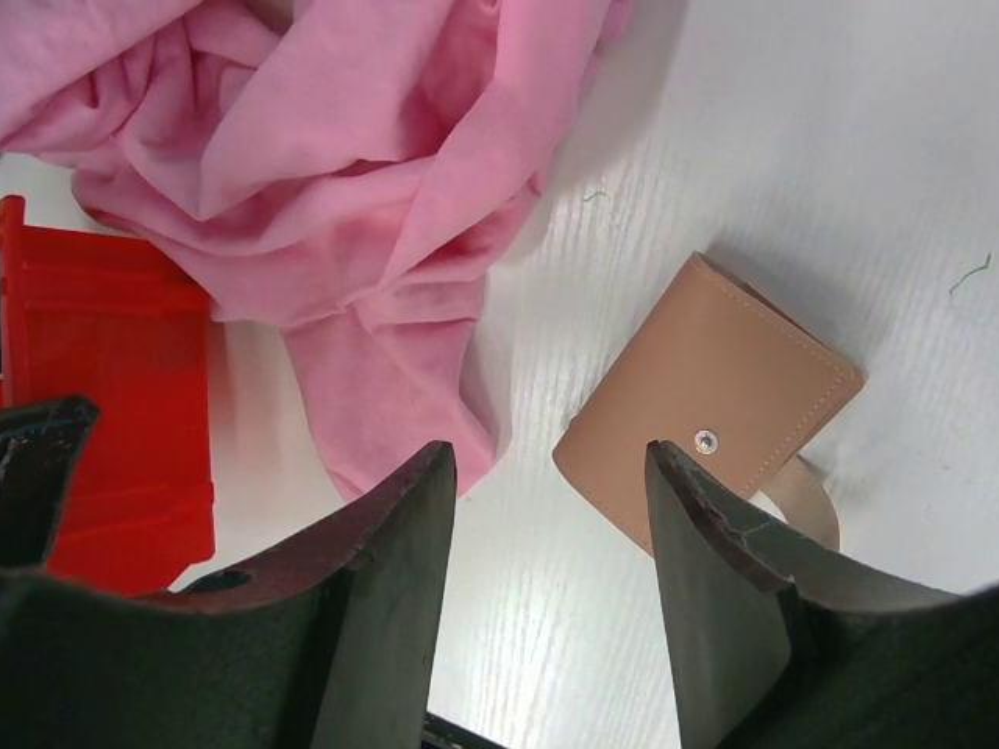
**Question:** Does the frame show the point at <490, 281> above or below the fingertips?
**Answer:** The point at <490, 281> appears above the fingertips in the frame.

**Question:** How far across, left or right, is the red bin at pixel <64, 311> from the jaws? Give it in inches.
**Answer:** Roughly 7.6 in to the left.

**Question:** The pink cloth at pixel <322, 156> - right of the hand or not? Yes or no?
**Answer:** No

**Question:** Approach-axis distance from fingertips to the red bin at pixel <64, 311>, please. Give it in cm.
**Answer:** I'd say 10.5 cm.

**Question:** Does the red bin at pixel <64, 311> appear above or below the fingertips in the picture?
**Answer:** The red bin at pixel <64, 311> appears above the fingertips in the picture.

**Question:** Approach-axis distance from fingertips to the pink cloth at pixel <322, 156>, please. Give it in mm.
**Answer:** About 121 mm, forward only.

